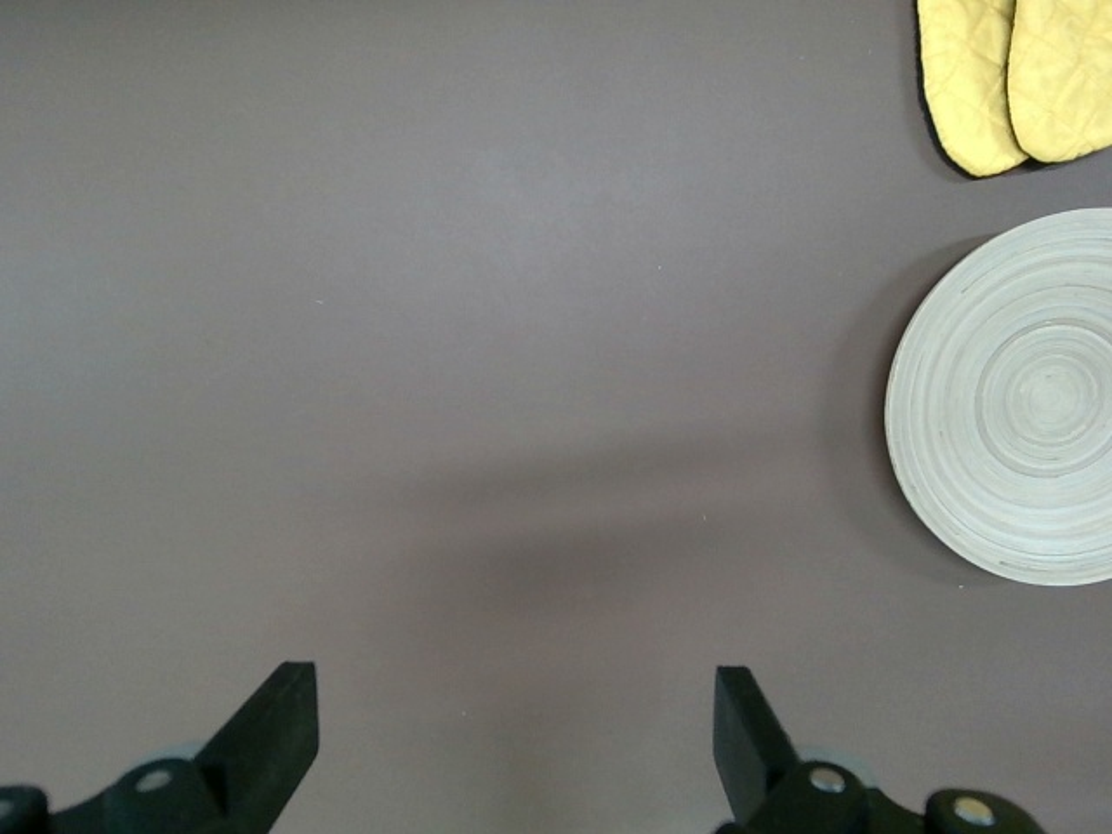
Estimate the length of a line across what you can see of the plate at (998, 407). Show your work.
Physical size ≈ 27.0 cm
Edges: (998, 237), (998, 574)
Apparent size = 574 − 237 = 337 px
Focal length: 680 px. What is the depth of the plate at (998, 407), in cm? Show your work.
Distance from the camera = focal length × physical size ÷ apparent size = 680 × 27.0 ÷ 337 = 54.5 cm
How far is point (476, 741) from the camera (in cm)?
60.9
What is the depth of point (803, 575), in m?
0.581
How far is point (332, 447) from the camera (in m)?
0.568
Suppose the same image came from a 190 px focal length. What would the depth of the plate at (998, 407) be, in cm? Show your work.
Distance from the camera = focal length × physical size ÷ apparent size = 190 × 27.0 ÷ 337 = 15.2 cm
